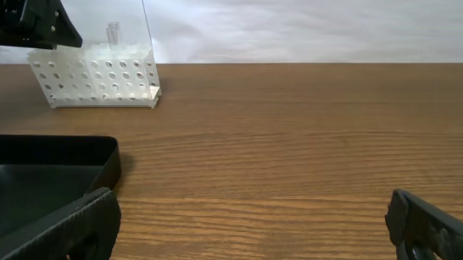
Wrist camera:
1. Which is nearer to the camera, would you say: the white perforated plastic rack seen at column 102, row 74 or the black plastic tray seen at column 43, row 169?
The black plastic tray is the nearer one.
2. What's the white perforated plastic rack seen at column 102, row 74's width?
Close to 9.9 centimetres.
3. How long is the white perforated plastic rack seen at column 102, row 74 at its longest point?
About 18.9 centimetres, I think.
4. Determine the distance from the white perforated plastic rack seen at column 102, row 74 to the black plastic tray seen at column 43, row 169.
About 16.4 centimetres apart.
